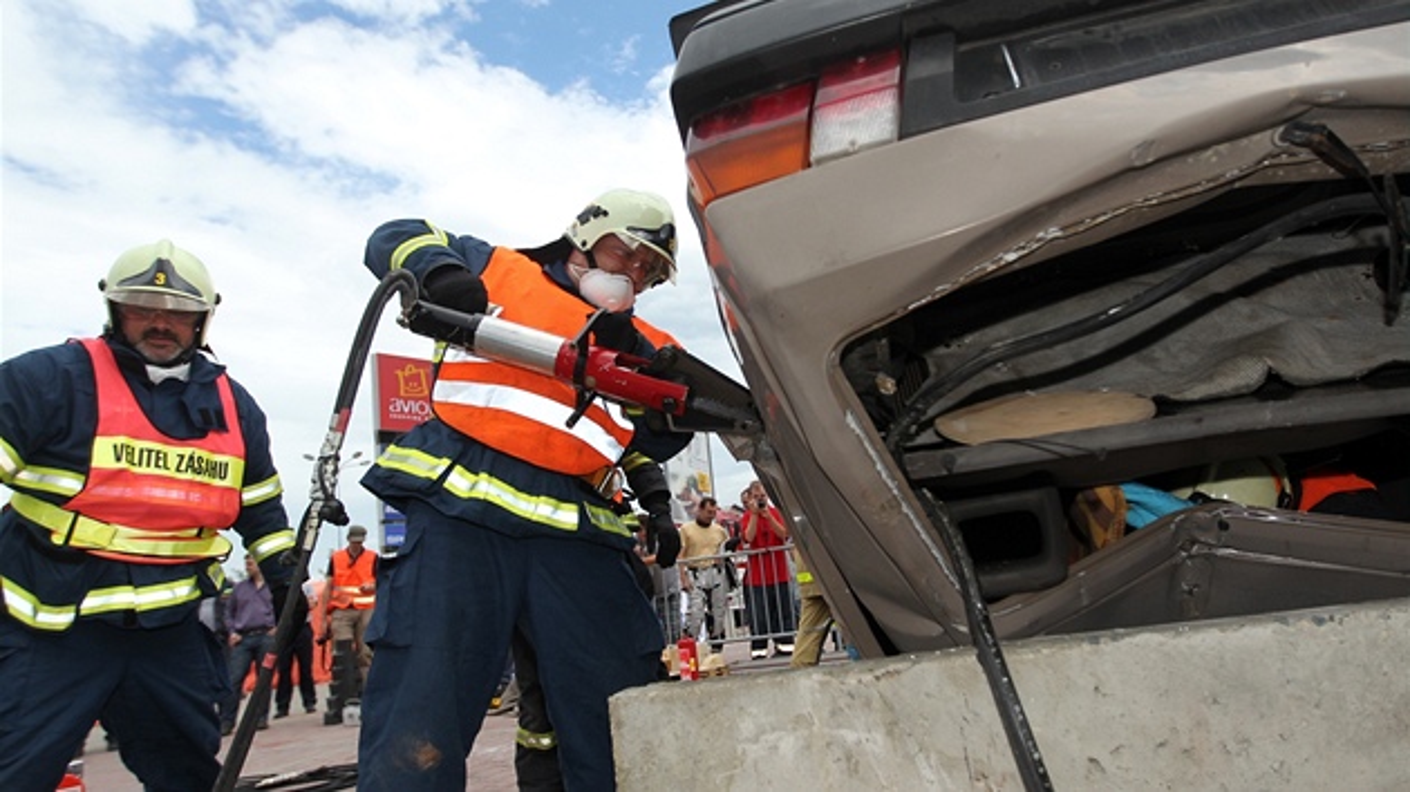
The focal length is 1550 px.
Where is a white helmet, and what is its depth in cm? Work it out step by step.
Position in the image: (162, 283)
Edges: (108, 271), (218, 296)
Span in pixels = sqrt((218 - 108)**2 + (296 - 271)**2) = 113 px
Real span ~ 25.0 cm
Depth = focal length * real span / span in pixels = 1550 * 25.0 / 113 = 342.9 cm
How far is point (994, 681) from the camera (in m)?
1.82
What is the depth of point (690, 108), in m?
2.01
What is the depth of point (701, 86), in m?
1.98
